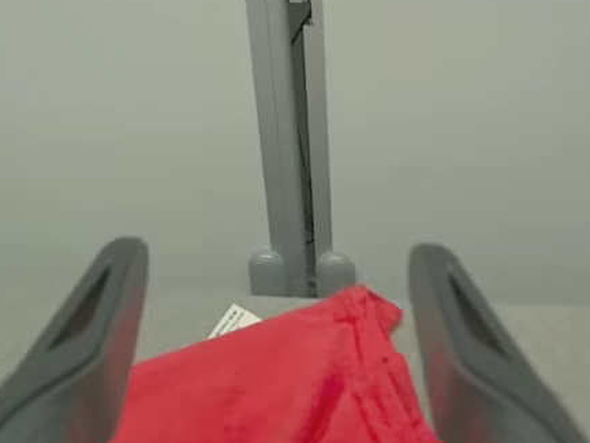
Find the distance between point (x=120, y=25) and point (x=249, y=203). Report lengths in inches. -> Roughly 8.1 inches
Can you tell how far point (x=466, y=332) is from the camera, in inches? -> Roughly 3.5 inches
Along the viewing direction, how far away is point (x=295, y=63), in inches? -> Roughly 24.2 inches
Checking: how far is point (x=120, y=25) from my camera right now, in inches? -> Roughly 23.9 inches
How far does point (x=288, y=43) lie from the point of view of this shot, in inches? -> Roughly 23.7 inches
